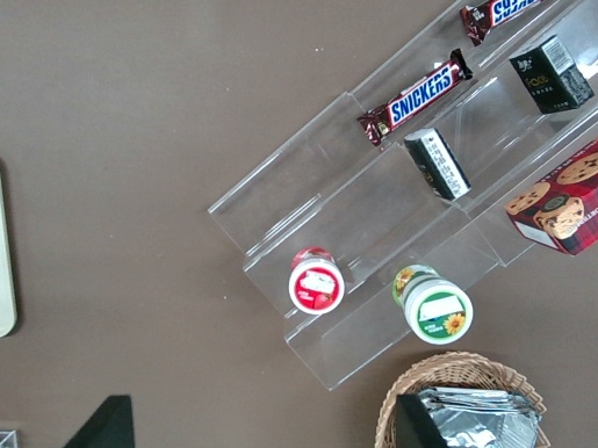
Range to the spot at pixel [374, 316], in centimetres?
Roughly 54 centimetres.
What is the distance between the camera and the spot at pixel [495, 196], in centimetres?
The depth is 46 centimetres.
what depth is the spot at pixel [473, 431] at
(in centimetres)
Close to 56 centimetres.
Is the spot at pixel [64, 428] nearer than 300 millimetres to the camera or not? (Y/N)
N
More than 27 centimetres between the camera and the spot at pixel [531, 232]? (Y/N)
Y
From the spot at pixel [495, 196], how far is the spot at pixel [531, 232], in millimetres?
Roughly 70 millimetres in a straight line.
